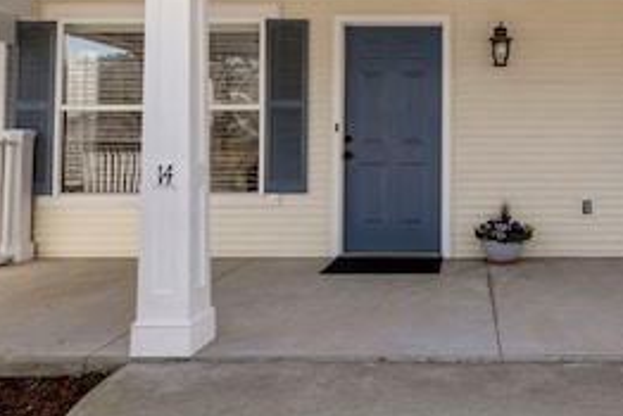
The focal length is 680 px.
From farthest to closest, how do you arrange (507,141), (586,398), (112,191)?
(112,191)
(507,141)
(586,398)

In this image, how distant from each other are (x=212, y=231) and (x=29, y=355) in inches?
97.1

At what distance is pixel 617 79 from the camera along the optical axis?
17.6 feet

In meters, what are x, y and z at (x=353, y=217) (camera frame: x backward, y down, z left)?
(-6.04, 0.08, -0.39)

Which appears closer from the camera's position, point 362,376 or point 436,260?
point 362,376

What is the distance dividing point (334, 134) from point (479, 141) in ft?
4.08

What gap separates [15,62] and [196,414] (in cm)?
452

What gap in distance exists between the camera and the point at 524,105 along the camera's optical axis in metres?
5.57

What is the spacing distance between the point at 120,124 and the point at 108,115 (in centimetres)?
14

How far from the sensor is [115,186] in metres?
6.64

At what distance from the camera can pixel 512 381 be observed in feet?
10.5

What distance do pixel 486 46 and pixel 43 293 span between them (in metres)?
3.72

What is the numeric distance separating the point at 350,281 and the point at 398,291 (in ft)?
1.55

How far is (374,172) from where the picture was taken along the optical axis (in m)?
5.95

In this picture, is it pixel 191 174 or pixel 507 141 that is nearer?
pixel 191 174

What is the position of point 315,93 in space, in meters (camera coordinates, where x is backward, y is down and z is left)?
(-6.00, -0.99, -0.05)

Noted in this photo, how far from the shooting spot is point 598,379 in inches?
124

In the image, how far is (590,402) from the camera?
2.92m

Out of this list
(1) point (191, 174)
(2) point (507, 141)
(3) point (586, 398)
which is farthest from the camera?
(2) point (507, 141)

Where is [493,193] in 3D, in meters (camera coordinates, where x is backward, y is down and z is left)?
(-5.71, -0.11, -1.55)

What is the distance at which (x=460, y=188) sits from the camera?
576 centimetres

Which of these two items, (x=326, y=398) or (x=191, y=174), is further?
(x=191, y=174)

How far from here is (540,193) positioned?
5615 mm
